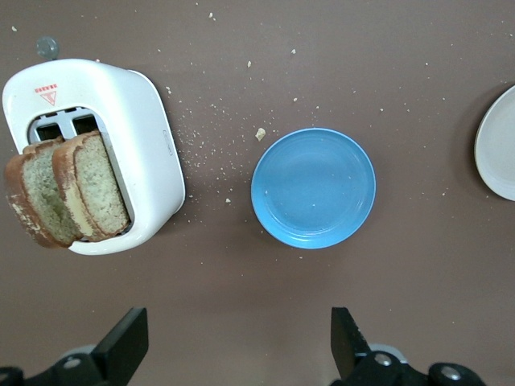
The left-right offset of the blue plate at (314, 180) with respect to the end effector is 9.8 centimetres right.
In the camera picture, the vertical way to aim at the blue plate is up.
The axial distance from the jaws to the toaster is 17.3 centimetres.
Moving straight along its axis, the tool tip reaches the level of the blue plate after 35.2 centimetres.
